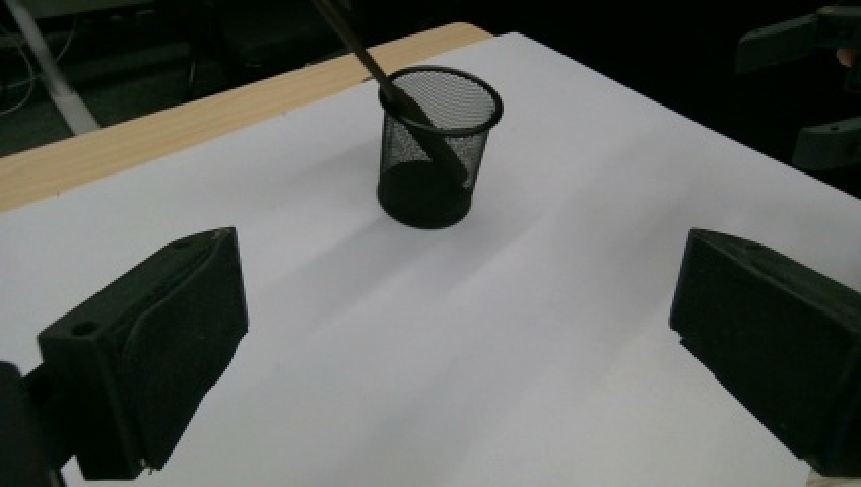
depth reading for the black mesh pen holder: 311 mm.
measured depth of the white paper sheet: 307 mm.
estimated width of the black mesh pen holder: 74 mm.
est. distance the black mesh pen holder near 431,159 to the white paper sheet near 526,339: 143 mm.
